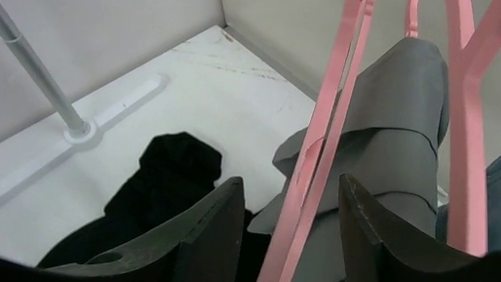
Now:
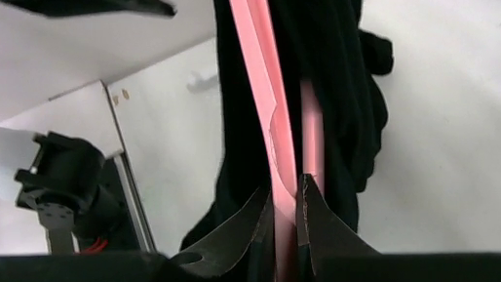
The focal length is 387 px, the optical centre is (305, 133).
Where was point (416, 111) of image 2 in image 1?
hidden
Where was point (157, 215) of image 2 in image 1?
out of view
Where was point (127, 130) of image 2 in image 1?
out of view
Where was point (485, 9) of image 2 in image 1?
[271, 93]
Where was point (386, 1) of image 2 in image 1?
[185, 86]
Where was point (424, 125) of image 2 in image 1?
hidden
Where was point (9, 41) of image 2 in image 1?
out of view
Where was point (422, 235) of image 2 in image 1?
out of view
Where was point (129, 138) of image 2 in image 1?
out of view
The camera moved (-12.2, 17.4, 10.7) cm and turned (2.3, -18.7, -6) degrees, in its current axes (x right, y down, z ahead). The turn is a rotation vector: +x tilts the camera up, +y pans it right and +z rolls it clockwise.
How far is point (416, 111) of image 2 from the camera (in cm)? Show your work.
Match in image 1: hidden, so can't triangulate
Estimated depth ≈ 55.6 cm
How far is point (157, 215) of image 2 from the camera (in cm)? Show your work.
Match in image 1: out of view, so can't triangulate
Estimated depth ≈ 51.1 cm
